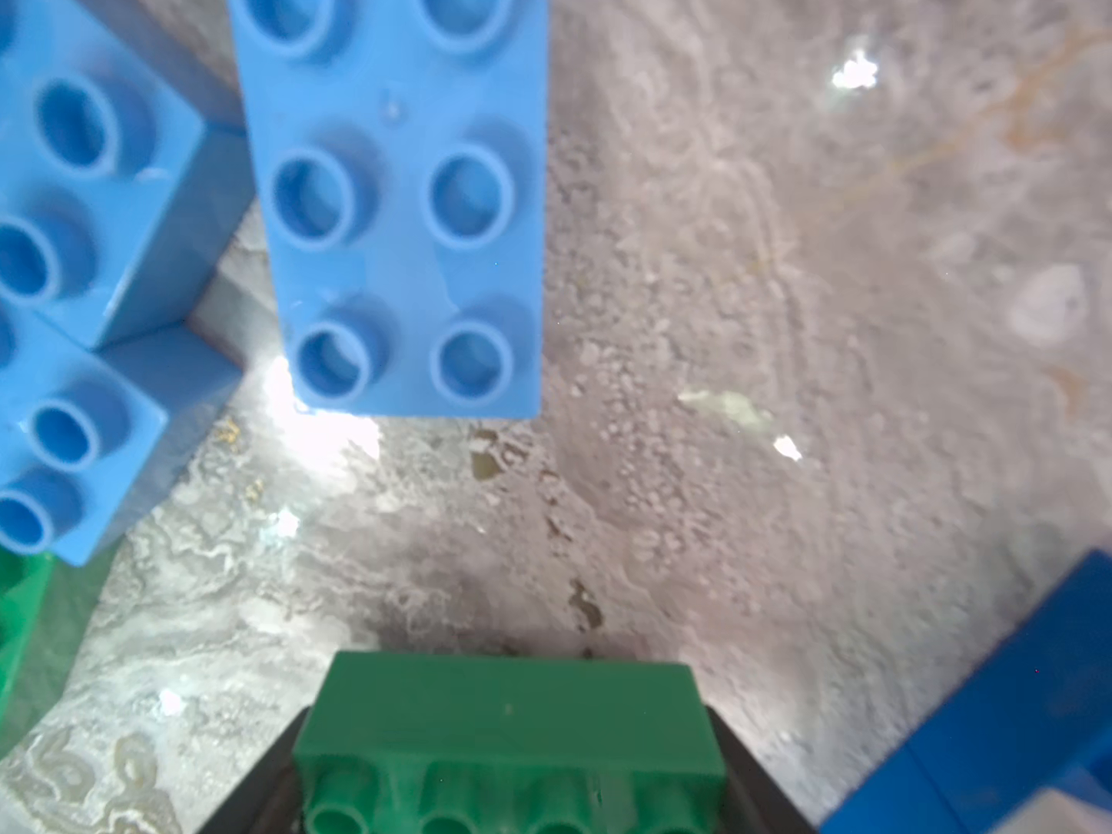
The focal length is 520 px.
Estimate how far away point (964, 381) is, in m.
0.079
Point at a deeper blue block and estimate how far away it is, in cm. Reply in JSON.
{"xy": [394, 88], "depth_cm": 5.2}
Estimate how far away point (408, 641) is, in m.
0.105
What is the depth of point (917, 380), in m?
0.079
